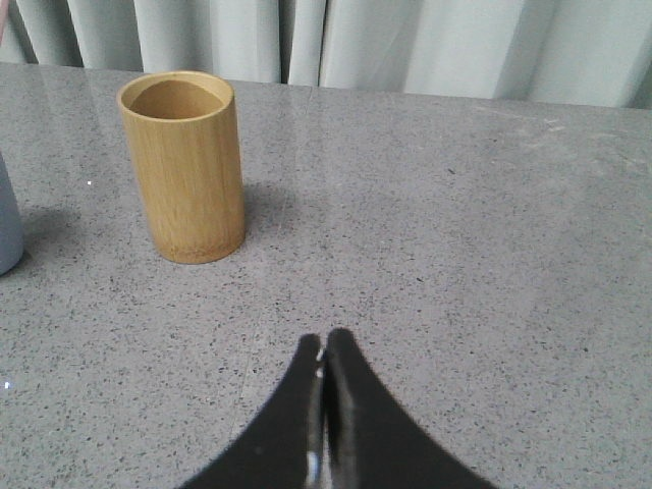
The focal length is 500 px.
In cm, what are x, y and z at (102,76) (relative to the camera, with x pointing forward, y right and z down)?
(66.5, -29.0, -20.5)

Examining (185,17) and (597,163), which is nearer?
(597,163)

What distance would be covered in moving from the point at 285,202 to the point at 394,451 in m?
0.418

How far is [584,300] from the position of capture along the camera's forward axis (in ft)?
1.302

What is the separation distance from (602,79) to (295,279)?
1.737 ft

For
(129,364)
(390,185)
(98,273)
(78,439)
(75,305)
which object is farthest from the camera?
(390,185)

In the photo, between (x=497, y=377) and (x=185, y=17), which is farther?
(x=185, y=17)

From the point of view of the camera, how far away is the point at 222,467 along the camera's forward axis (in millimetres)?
66

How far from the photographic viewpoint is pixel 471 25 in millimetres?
635

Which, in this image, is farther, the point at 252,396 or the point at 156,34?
the point at 156,34

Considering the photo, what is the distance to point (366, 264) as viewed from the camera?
417mm

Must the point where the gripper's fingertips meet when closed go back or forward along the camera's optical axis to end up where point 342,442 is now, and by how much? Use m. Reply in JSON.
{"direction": "back", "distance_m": 0.040}

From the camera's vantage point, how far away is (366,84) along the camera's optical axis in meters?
0.697

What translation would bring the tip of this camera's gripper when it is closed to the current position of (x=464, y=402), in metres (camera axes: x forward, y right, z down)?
(0.205, 0.087, 0.077)

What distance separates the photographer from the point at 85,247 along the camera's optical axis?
1.363 ft

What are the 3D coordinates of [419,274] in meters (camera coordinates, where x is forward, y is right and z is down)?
(0.410, 0.079, 0.034)

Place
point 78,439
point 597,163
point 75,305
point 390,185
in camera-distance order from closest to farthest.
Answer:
point 78,439
point 75,305
point 390,185
point 597,163

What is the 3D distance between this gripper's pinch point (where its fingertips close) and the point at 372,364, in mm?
234

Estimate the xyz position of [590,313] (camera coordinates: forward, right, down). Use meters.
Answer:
(0.387, 0.205, 0.062)

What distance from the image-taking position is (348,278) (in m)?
0.403

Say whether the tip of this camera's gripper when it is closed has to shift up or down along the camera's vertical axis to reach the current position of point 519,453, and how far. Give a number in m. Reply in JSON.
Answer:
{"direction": "down", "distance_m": 0.098}

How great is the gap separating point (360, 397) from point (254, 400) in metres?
0.251

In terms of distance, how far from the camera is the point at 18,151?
522 millimetres

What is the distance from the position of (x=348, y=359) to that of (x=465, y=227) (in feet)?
1.266

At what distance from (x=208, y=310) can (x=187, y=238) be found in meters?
0.058

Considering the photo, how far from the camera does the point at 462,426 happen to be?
1.015 ft

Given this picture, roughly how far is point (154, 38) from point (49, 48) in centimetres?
15.2
